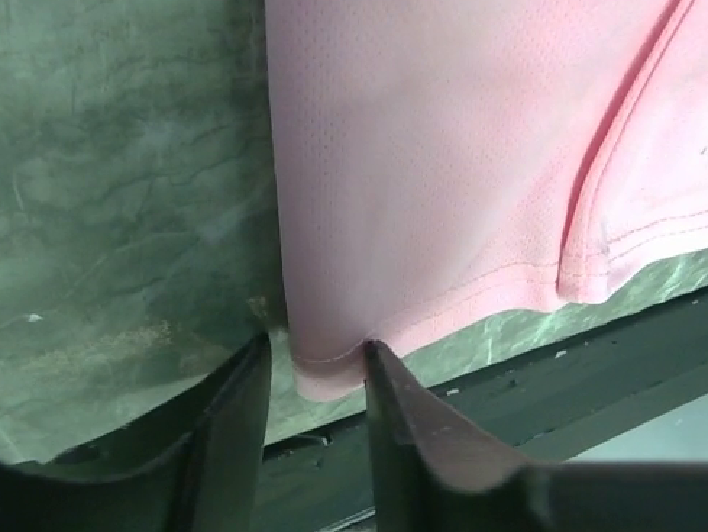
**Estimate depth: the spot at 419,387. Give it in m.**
0.108

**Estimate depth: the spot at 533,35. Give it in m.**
0.118

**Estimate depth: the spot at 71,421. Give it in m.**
0.136

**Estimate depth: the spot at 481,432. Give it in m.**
0.089

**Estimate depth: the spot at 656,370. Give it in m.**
0.293

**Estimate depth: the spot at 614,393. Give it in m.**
0.286

